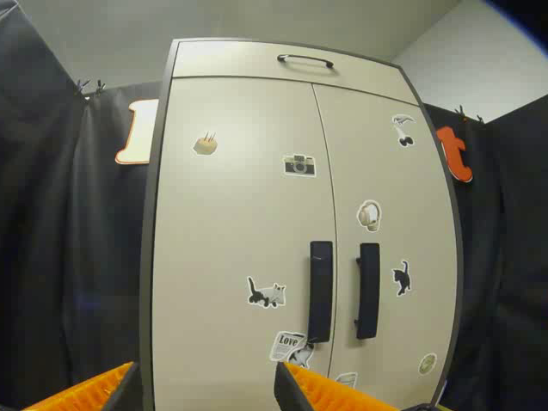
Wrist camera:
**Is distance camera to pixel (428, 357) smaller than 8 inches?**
nope

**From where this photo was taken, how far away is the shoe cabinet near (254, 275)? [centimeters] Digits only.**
34.3

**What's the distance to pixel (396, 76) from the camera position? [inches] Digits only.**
20.7

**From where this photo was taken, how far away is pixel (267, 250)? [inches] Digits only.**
14.0

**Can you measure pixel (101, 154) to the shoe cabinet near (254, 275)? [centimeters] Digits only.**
76.5

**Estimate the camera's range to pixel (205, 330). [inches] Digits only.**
12.2

